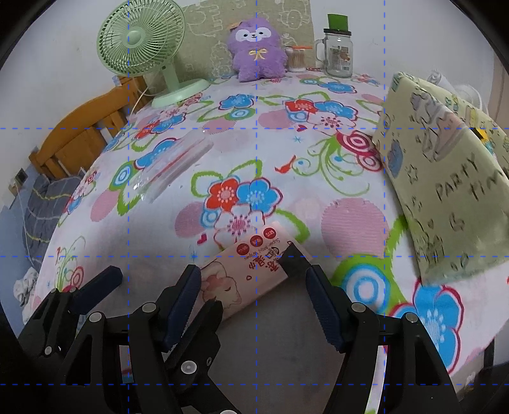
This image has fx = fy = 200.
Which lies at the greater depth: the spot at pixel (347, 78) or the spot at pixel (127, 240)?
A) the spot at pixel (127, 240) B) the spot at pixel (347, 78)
B
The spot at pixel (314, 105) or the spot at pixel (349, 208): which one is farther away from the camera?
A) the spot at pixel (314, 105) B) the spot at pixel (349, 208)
A
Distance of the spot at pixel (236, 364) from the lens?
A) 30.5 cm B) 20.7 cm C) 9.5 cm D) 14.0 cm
C
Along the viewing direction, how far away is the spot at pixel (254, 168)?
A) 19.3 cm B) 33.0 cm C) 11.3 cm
A
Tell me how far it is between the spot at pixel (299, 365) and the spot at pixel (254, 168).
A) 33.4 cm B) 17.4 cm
B
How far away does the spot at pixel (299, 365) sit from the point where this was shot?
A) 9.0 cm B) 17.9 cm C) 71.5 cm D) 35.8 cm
A
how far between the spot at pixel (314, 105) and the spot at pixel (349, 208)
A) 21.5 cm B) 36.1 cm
A
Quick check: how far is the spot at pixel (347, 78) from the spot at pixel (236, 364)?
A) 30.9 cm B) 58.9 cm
B
